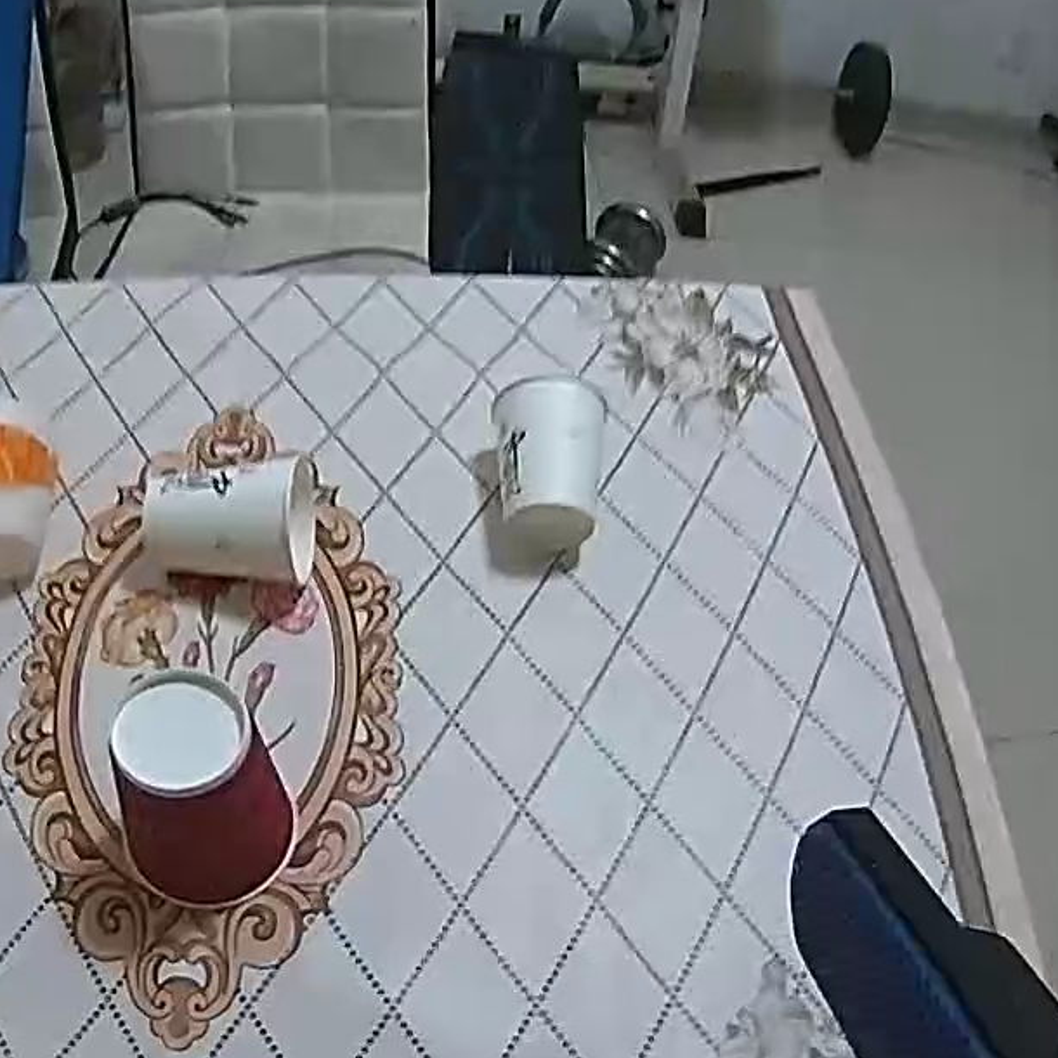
Teleop here, how wide is the dark red ribbed paper cup at x=208, y=816 so I can set the jaws, in cm?

7.3

Please compare the dark red ribbed paper cup at x=208, y=816 and the white cup at x=545, y=425 and say which is nearer to the camera.

dark red ribbed paper cup

